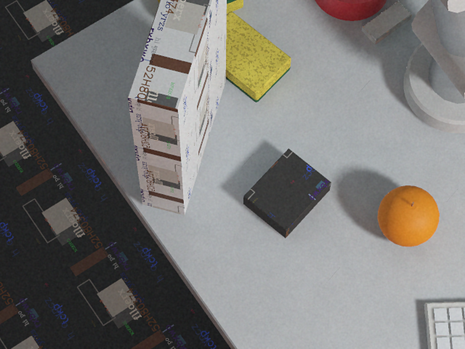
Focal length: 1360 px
Range to the sponge near (252, 59)? (in meters) Answer: 1.84
If I'm looking through this camera, how far away is point (312, 107)? (in meters) Answer: 1.85
Which is more close to camera, the box near (177, 98) or point (83, 63)? Answer: box near (177, 98)
Which is closest to the camera between the block near (386, 22) and point (0, 271)? Answer: block near (386, 22)
please estimate depth for point (106, 218)
(in meters) Answer: 2.52
What's the camera's distance to point (49, 174)? (in meters) Answer: 2.55
What is the distance between point (136, 59) and the box near (177, 98), measured point to point? (in meters) Answer: 0.39
Where along the depth axis is point (3, 214), counting from the camera? (in meters) Answer: 2.52
